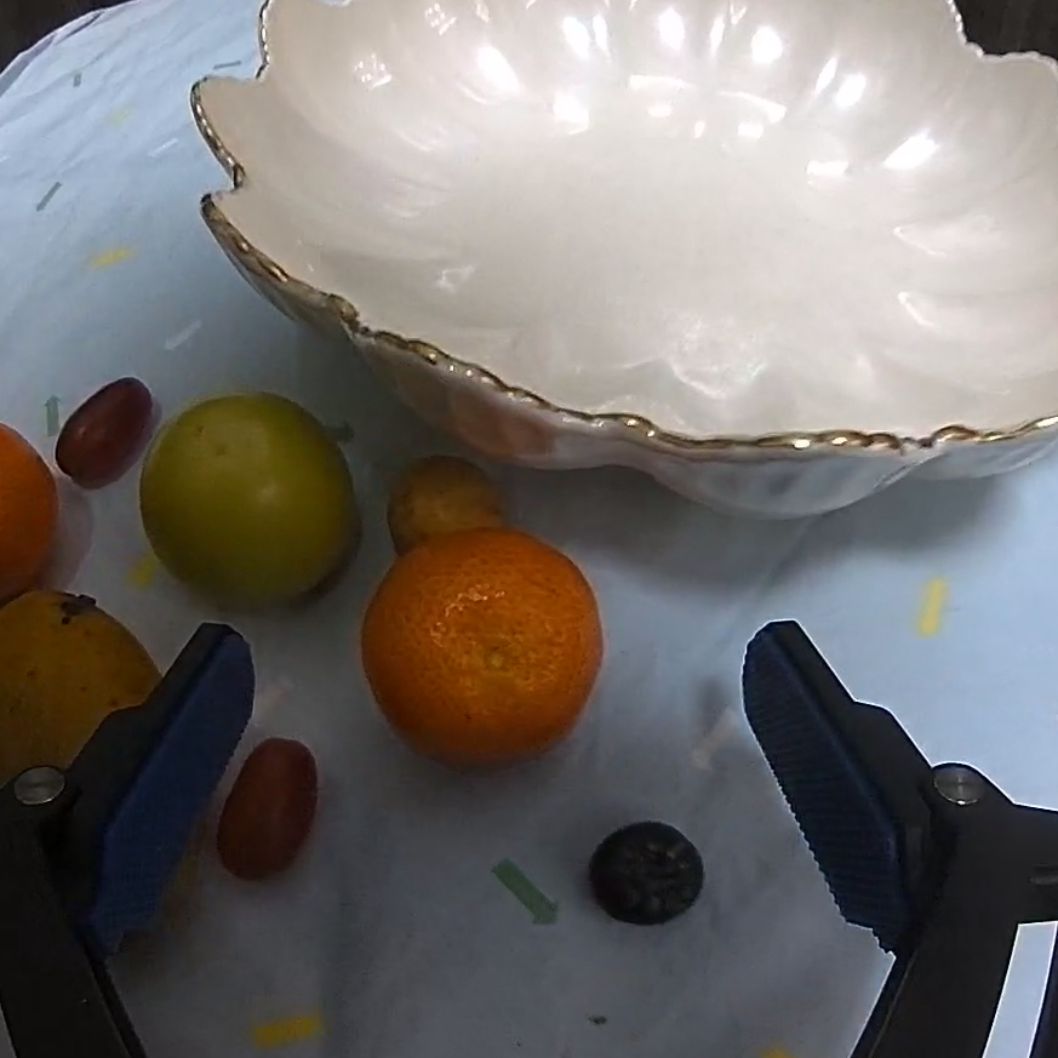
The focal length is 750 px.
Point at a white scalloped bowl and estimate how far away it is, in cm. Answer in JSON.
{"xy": [651, 196], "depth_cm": 23.6}
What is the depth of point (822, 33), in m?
0.26
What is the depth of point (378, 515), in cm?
17.7
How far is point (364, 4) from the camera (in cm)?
23.4
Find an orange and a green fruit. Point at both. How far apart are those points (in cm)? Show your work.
Orange: at (482, 623), depth ≈ 12.3 cm
Green fruit: at (246, 487), depth ≈ 13.9 cm
Gap in the image plane ≈ 5.1 cm
Depth gap = 13.9 - 12.3 = 1.6 cm
Straight-line distance = sqrt(gap in the image plane^2 + depth gap^2) = sqrt(5.1^2 + 1.6^2) = 5.3 cm
